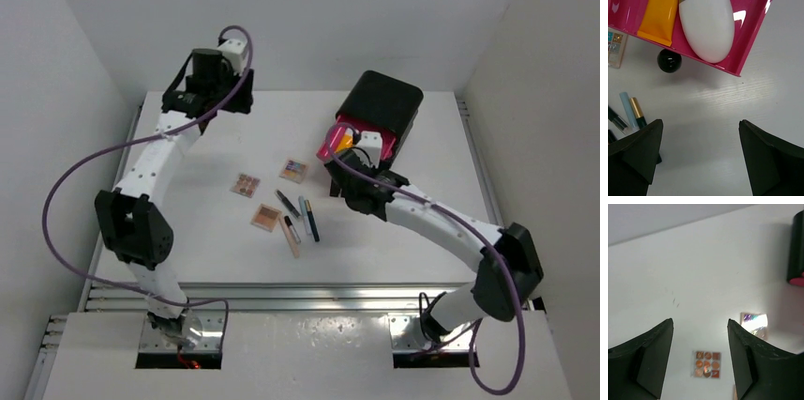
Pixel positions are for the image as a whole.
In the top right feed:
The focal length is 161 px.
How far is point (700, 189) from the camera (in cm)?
30.4
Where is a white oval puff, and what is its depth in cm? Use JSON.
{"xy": [707, 30], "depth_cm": 18.5}
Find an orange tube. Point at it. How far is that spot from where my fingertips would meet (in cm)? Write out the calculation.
Where the fingertips would meet: at (700, 123), depth ≈ 14.9 cm
Orange tube: at (658, 20), depth ≈ 19.7 cm
Forward = object depth − fingertip depth = 19.7 − 14.9 = 4.8 cm
Right of the fingertips ≈ -5.4 cm
Down from the fingertips ≈ -12.0 cm
Distance = √(forward² + right² + down²) = √(4.8² + (-5.4)² + (-12.0)²) = 14.0 cm
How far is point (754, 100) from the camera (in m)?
0.313
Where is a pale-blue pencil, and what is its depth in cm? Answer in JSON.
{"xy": [628, 109], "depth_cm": 30.0}
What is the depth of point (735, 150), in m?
0.308
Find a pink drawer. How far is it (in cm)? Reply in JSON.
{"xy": [752, 26], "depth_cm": 18.2}
